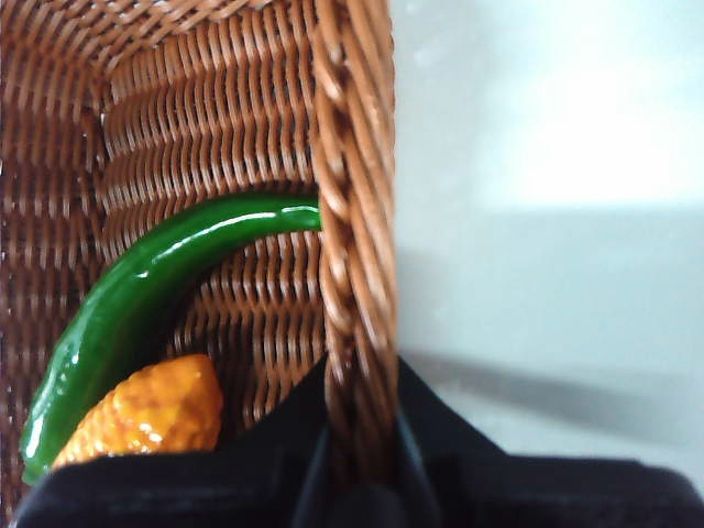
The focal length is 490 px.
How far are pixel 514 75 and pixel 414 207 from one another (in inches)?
1.93

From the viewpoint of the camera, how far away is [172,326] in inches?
7.58

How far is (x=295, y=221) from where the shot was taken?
15.7 cm

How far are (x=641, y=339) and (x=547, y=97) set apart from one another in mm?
71

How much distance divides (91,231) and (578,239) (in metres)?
0.198

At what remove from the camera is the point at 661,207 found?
129 millimetres

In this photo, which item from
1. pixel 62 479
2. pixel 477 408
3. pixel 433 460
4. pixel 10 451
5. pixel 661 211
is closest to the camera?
pixel 62 479

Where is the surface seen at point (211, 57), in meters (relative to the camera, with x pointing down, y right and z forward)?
(-0.078, -0.057, 0.190)

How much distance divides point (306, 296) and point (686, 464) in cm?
11.8

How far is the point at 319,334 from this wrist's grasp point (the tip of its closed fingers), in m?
0.045

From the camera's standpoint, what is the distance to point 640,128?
0.429 feet

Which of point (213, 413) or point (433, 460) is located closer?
point (433, 460)

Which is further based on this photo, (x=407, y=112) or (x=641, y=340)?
(x=407, y=112)

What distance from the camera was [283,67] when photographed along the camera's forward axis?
0.579 feet

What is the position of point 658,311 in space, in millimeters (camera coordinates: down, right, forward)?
(13, 77, 130)

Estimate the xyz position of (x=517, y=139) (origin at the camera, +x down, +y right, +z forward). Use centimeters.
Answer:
(-3.6, 4.6, 14.6)

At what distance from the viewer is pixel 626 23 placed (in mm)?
132

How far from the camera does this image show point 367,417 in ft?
0.319

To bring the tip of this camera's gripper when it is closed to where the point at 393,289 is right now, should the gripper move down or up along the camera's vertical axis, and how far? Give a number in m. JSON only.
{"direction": "up", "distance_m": 0.024}

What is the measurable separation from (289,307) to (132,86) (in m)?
0.124

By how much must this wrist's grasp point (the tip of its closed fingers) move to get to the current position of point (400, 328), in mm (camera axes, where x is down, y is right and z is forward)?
(-7, 12, 43)

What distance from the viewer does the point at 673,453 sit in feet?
0.422

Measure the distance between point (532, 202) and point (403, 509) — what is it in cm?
9.6

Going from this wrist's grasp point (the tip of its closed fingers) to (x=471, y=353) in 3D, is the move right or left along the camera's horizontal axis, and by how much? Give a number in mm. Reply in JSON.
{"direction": "right", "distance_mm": 33}

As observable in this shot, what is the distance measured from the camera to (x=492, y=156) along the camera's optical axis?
0.150 m

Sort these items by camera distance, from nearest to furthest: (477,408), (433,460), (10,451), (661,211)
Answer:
(433,460)
(661,211)
(477,408)
(10,451)
